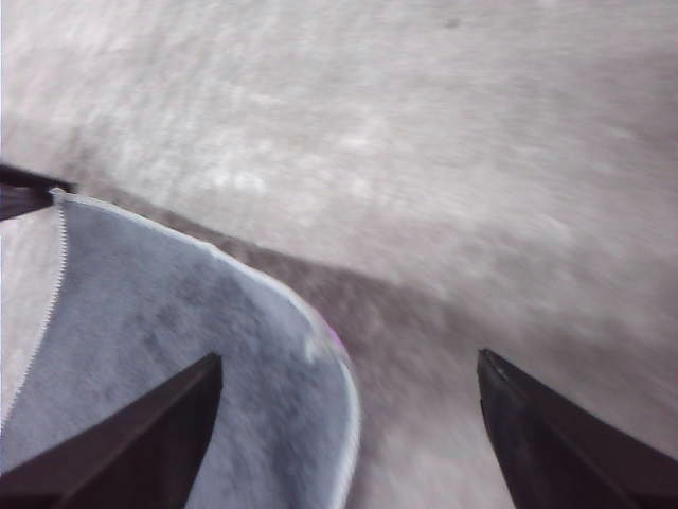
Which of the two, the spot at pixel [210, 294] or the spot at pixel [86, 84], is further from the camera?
the spot at pixel [86, 84]
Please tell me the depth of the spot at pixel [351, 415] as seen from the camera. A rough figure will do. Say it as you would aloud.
seventeen centimetres
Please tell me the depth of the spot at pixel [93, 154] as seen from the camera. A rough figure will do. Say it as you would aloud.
thirty-four centimetres
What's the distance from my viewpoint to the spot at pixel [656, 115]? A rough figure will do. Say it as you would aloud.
fifteen centimetres
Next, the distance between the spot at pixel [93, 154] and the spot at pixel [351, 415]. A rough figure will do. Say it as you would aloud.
twenty-eight centimetres
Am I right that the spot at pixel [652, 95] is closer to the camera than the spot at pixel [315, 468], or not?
yes
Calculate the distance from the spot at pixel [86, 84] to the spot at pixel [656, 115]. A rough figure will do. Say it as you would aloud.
thirty-nine centimetres
